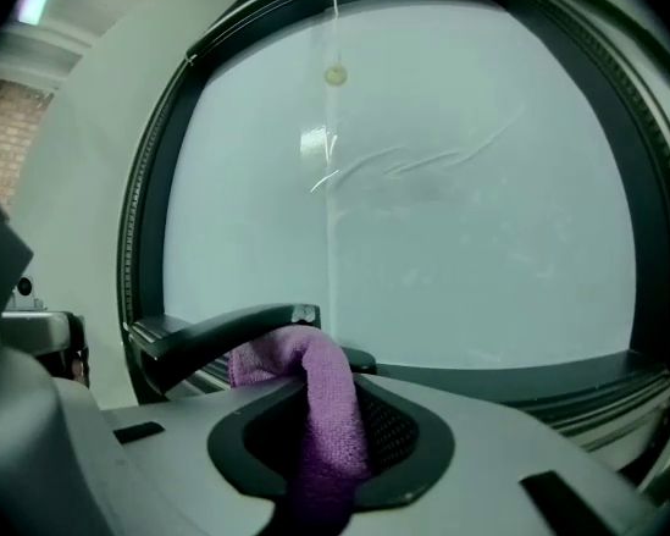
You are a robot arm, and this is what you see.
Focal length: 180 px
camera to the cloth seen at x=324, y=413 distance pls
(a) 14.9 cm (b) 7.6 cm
(b)
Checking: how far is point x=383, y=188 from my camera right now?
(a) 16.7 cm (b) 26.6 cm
(a)
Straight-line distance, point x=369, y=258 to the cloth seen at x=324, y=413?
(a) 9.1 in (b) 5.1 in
(b)
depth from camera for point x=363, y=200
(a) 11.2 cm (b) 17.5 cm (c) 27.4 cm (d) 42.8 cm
(b)
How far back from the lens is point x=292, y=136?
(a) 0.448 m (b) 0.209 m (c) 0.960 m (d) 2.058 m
(b)
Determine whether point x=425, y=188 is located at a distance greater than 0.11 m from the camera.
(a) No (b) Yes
(b)
